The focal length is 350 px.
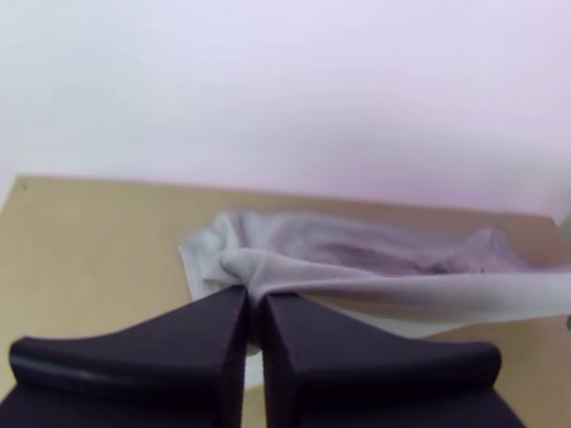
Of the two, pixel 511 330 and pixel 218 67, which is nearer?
pixel 218 67

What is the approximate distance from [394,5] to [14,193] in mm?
573

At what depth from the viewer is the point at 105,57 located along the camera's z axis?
33.1 cm

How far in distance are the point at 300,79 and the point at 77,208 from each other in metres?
0.342

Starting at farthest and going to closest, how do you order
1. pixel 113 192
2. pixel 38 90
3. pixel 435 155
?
1. pixel 435 155
2. pixel 113 192
3. pixel 38 90

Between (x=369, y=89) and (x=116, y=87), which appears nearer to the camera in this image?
(x=116, y=87)

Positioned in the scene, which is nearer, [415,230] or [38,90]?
[38,90]

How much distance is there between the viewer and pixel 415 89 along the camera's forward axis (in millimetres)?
442

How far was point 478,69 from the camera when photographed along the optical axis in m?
0.423

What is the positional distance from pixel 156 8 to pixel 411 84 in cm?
34.1

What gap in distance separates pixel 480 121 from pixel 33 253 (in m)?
0.691

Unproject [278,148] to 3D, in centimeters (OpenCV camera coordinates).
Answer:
(-0.9, -9.2, 48.5)

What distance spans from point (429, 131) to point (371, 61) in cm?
16.7

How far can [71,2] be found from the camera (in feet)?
0.881

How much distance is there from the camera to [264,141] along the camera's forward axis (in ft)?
1.548

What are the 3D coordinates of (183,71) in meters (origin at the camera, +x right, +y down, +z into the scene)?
(-0.118, -0.167, 0.370)

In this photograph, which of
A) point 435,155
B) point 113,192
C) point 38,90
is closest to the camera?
point 38,90

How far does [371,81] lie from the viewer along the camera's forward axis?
42.4 cm

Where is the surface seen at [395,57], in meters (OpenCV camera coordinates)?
(0.146, -0.199, 0.399)

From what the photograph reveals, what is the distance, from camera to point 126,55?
1.105 feet

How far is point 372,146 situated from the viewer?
0.510 meters

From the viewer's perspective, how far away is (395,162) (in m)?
0.542

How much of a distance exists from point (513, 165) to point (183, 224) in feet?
2.087
